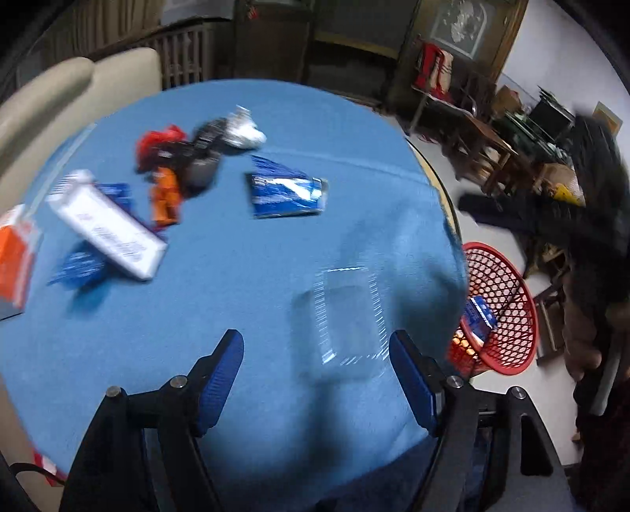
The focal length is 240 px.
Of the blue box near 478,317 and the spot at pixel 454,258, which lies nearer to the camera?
The spot at pixel 454,258
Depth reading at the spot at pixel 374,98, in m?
2.241 m
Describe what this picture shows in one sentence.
A gripper with two black, blue-padded fingers reaches over a round table with a blue cover, where a clear plastic tray, a blue packet, a white box and some crumpled wrappers lie, with a red basket beside the table and a cluttered room behind.
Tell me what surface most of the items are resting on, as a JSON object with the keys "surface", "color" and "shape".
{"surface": "covered table", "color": "blue", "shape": "round"}
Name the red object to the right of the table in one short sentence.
It is a red plastic basket with holes in its sides.
